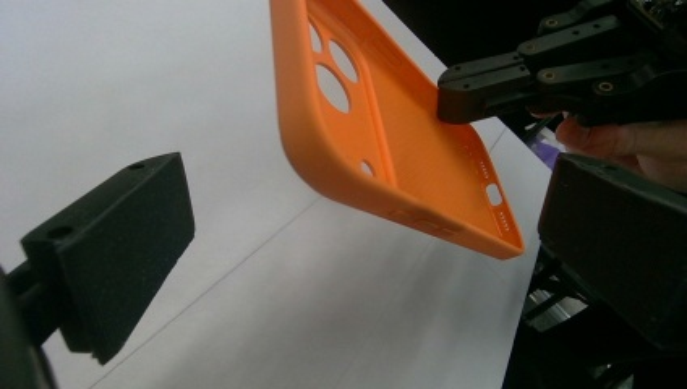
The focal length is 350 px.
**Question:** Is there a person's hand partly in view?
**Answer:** Yes, at the right.

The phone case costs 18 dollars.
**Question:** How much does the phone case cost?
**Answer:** The phone case costs 18 dollars.

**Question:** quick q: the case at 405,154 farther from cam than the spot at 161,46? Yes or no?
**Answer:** no

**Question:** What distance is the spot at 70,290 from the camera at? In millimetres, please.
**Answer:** 53 mm

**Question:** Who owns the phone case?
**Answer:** Can't tell from the photo.

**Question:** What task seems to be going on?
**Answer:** A gripper seems to be holding up or handing over a phone case.

